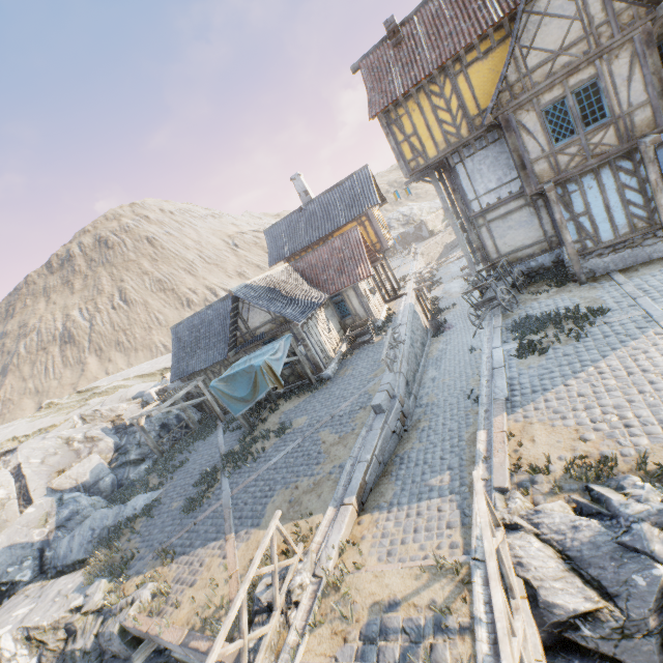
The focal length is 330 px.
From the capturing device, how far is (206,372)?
20328 millimetres

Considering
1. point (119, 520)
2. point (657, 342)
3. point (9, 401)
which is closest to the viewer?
point (657, 342)

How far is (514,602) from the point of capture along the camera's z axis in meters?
4.53

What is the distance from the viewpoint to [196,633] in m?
7.09

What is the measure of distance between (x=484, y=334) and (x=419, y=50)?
1218cm

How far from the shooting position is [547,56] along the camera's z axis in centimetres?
1073

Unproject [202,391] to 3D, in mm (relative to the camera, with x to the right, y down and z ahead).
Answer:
(-7532, 3479, 19359)

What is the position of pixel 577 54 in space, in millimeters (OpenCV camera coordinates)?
(7712, -8686, 10391)

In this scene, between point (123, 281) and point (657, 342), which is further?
point (123, 281)

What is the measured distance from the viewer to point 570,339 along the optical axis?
999cm

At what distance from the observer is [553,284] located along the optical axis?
14117 mm

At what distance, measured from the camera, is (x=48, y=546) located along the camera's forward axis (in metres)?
13.5

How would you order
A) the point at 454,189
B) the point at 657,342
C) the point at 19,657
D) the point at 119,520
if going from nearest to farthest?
1. the point at 657,342
2. the point at 19,657
3. the point at 119,520
4. the point at 454,189

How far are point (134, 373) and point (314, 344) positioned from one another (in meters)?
26.3

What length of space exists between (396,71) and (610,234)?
1101 centimetres

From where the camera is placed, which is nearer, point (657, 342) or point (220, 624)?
point (220, 624)

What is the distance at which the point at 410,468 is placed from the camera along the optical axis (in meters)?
9.20

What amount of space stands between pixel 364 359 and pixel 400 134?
10765mm

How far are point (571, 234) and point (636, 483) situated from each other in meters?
10.6

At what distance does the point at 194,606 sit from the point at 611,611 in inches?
327

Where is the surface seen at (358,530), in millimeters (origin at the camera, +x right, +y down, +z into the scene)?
(635, 4615, 7672)

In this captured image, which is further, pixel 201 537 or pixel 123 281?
pixel 123 281

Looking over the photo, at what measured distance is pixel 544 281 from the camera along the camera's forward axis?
14.9 meters
